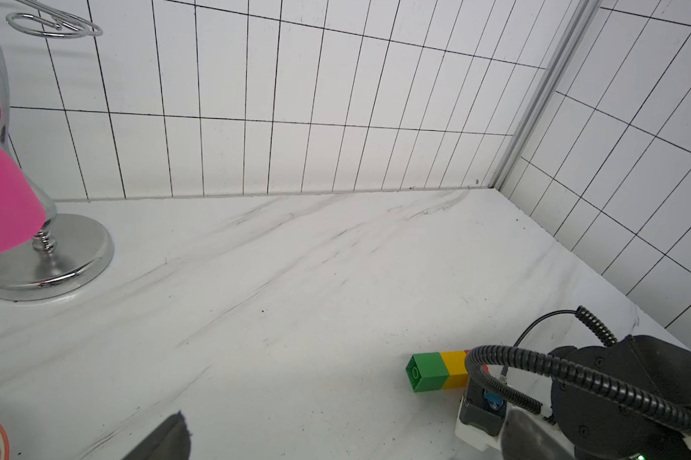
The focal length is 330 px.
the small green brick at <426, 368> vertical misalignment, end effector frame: 229 millimetres down.
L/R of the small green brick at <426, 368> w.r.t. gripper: Right.
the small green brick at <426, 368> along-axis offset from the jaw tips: 234 millimetres.
